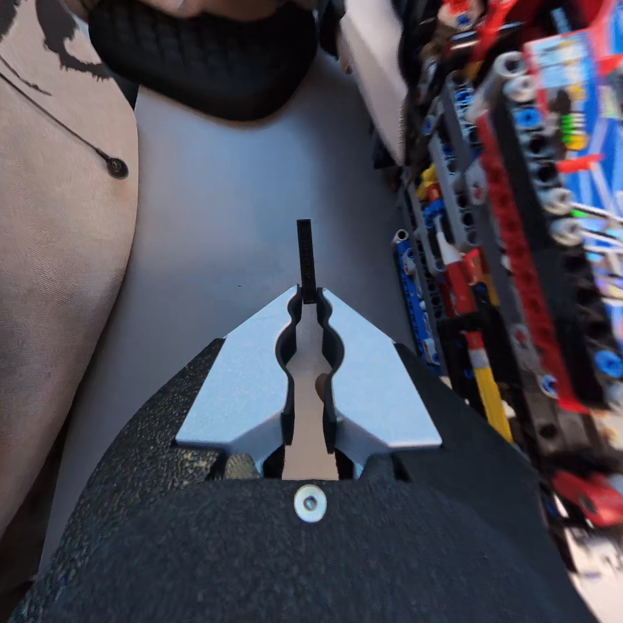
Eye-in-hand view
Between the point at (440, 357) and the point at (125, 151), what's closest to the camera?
point at (440, 357)
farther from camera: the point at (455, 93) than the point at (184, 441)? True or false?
true
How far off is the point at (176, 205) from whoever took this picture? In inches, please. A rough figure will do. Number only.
8
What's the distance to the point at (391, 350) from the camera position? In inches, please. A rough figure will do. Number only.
4
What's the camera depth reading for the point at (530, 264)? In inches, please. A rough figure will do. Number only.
3
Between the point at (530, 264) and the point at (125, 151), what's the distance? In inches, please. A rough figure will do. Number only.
10
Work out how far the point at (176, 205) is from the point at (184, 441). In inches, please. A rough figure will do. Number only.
8
